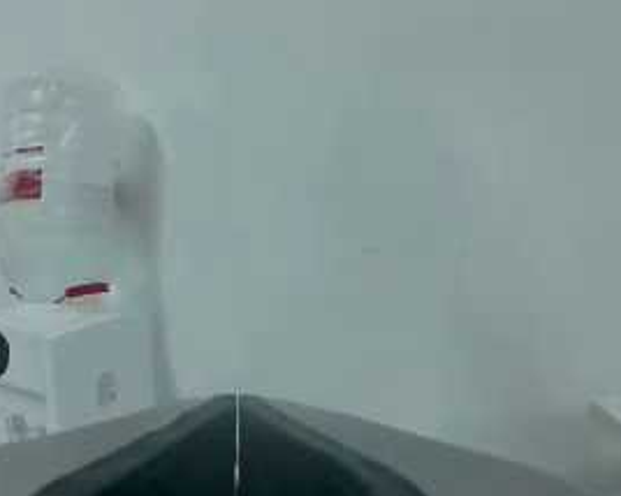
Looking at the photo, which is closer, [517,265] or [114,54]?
[517,265]

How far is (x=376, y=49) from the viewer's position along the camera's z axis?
24.60 inches

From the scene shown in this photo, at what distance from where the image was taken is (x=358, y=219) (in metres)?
0.635

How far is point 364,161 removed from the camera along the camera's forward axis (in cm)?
63.2

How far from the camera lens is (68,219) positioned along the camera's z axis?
528 mm

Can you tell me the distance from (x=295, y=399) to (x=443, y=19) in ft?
2.583

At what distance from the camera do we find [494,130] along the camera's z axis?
595 mm

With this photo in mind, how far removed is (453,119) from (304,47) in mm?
320

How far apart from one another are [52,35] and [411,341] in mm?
1220

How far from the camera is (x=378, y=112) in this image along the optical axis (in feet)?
2.057

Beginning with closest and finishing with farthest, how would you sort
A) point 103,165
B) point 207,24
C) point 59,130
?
point 59,130, point 103,165, point 207,24

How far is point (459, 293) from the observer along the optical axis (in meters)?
0.607

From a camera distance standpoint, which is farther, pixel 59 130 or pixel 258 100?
pixel 258 100

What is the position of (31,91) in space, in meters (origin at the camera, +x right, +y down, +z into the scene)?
(-0.516, -0.294, 0.488)

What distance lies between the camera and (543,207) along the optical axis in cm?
58.3

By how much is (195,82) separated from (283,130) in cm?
23.7

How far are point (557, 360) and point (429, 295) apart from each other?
26.6 cm

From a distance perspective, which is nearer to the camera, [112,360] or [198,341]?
[112,360]

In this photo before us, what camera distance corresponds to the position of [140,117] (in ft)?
2.301

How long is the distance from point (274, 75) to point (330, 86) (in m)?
0.117

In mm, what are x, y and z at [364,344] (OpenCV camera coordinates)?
(100, 173, 632)

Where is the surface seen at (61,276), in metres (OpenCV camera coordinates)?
(-0.443, 0.060, 0.531)

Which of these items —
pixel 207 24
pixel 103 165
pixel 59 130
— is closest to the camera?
pixel 59 130
